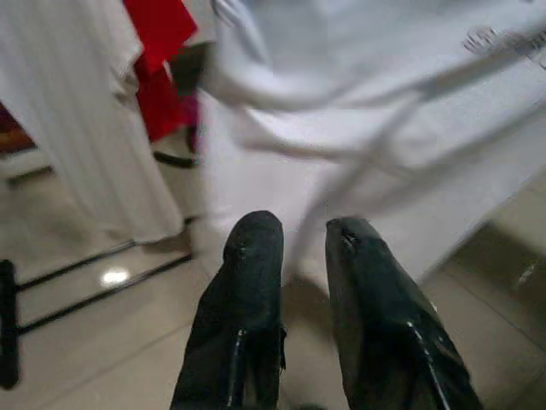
Checking: how far is point [128, 48] from my camera right now? Answer: around 0.512 m
From the camera's point of view, is point [445, 236] more than 0.2 m away? Return a boolean. Answer: true
Looking at this photo, what's the depth of point [140, 202]? Answer: around 0.778 m
Out of point [260, 36] and point [113, 163], which one is the farther away? Answer: point [113, 163]
Say whether point [273, 30] is located less than 0.1 m from the camera that shot this. Return a boolean. Answer: false
